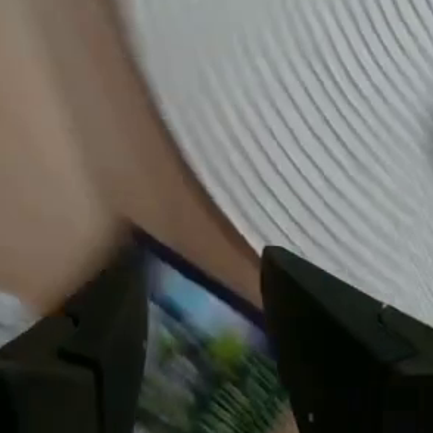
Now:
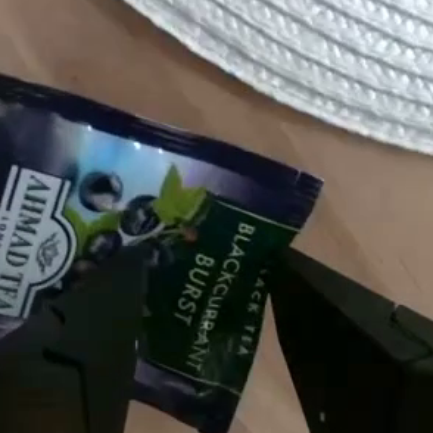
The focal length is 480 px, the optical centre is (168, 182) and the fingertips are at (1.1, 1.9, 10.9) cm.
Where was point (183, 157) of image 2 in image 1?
[229, 309]
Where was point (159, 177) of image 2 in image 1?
[218, 328]
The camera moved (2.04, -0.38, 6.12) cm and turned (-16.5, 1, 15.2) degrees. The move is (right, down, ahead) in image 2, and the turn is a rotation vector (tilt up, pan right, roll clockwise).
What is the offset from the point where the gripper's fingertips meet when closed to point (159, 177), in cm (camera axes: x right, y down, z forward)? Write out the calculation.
Match in image 1: (218, 328)
Lens distortion: small
Without the rotation = (218, 328) rotated by (16.5, -1, -15.2) degrees = (225, 171)
Parallax in x = 225 - 159 = 66 px
Pixels from centre = 225 - 168 = 57 px
Depth = (focal length × move right - pixels from centre × move ahead) / parallax = (480 × 2.04 - 57 × 6.12) / 66 = (979.2 - 348.84) / 66 = 630.36 / 66 = 9.6 cm
Right of the camera = (x - centre x) × depth / focal length = (159 - 168) × 9.6 / 480 = -0.2 cm
Down from the camera = (y - centre y) × depth / focal length = (177 - 182) × 9.6 / 480 = -0.1 cm
From the fingertips = (right, down, depth) - fingertips = (-0.2, -0.1, 9.6) - (1.1, 1.9, 10.9) = (-1.3, -2.0, -1.3) cm
Is that point where the fingertips would close? no
